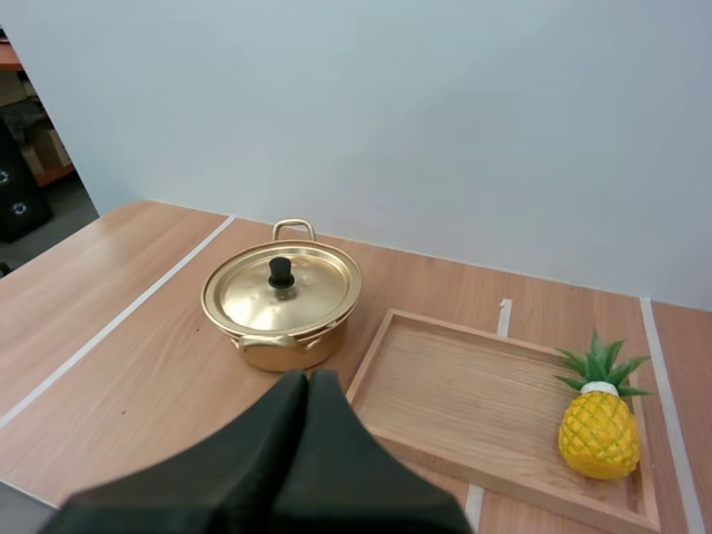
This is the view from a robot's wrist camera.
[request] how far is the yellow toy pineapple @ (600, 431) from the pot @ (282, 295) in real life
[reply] I'd say 30.8 cm.
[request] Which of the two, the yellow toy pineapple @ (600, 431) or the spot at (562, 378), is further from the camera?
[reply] The spot at (562, 378) is deeper.
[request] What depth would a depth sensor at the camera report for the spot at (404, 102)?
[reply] Roughly 51.1 cm.
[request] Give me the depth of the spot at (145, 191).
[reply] It's roughly 77.2 cm from the lens.
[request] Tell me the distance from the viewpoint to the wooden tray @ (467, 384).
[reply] 44.0 cm.
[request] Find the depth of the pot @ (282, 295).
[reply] I'd say 44.9 cm.
